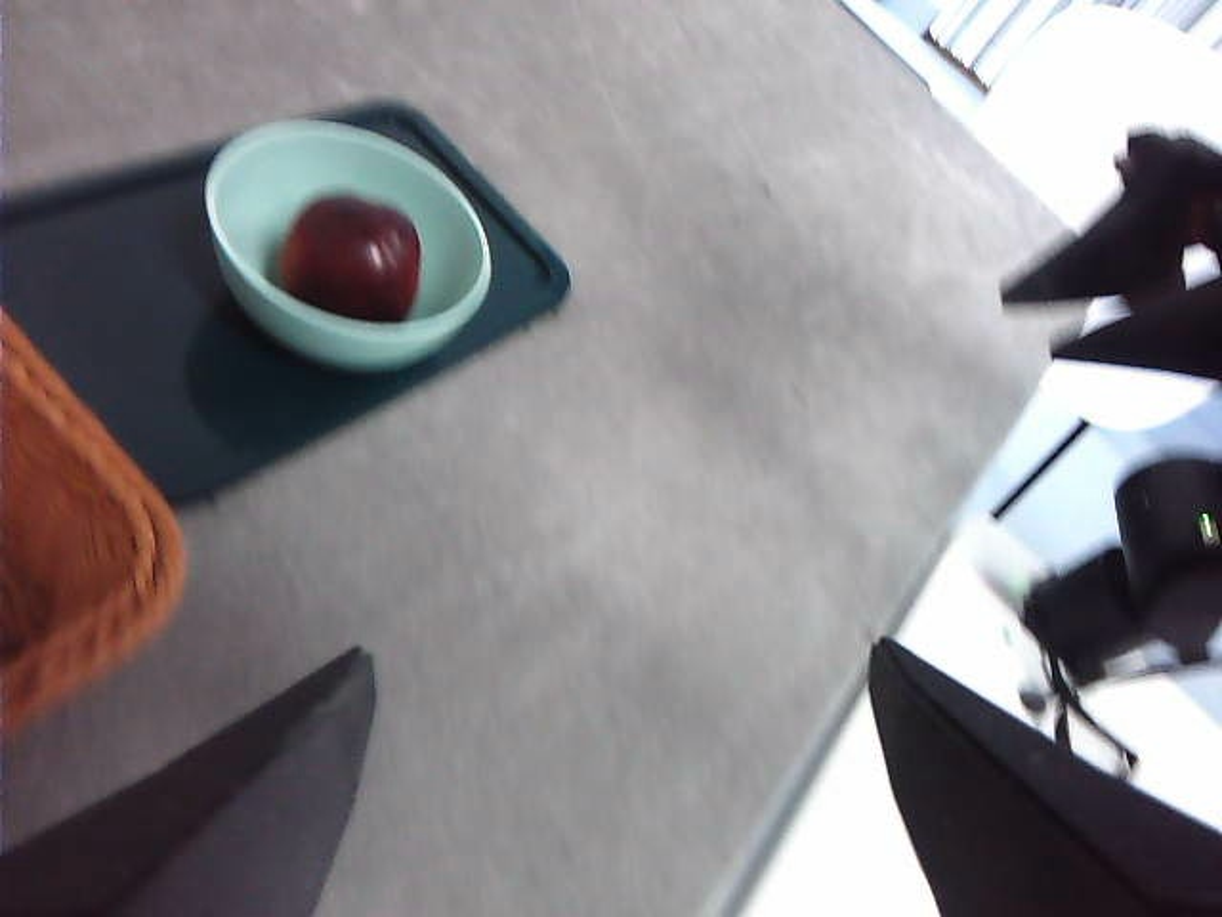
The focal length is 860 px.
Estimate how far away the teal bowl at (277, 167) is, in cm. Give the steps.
True span ≈ 12.3 cm
Edge pixels: (239, 138), (444, 343)
Span in pixels = √((444 − 239)² + (343 − 138)²) = 290 px
Distance = focal length × true span / span in pixels = 860 × 12.3 / 290 = 36.5 cm
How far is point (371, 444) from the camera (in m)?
0.402
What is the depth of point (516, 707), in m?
0.364
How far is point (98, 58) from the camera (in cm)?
45.1
